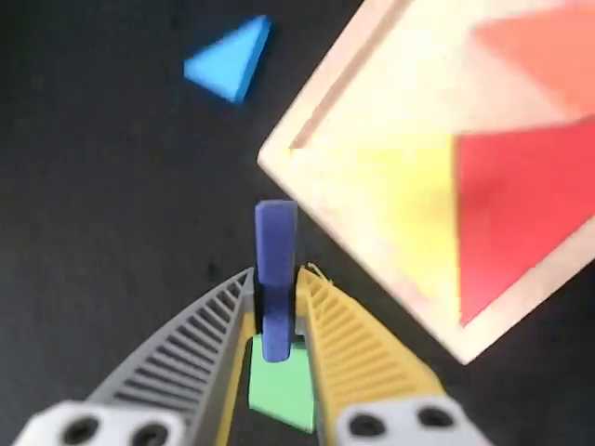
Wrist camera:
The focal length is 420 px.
What's the range from the camera to pixel (45,363)? 290 millimetres
Could you estimate how far pixel (289,219) is from the camera? 110 millimetres
Check whether the distance from the camera to pixel (400,259) is below 110 millimetres. No
